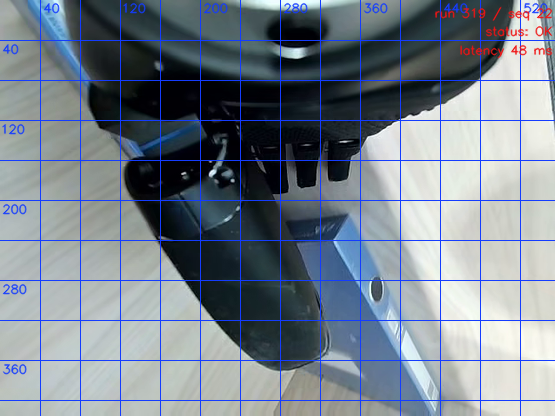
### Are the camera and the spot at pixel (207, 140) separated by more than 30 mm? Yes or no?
Yes

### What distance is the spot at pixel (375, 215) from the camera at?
173 mm

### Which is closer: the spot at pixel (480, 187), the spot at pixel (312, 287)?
The spot at pixel (312, 287)

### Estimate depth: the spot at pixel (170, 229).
61 mm

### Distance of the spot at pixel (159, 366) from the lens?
248 mm

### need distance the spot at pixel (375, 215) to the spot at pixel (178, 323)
214 mm

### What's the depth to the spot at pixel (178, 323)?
261 mm

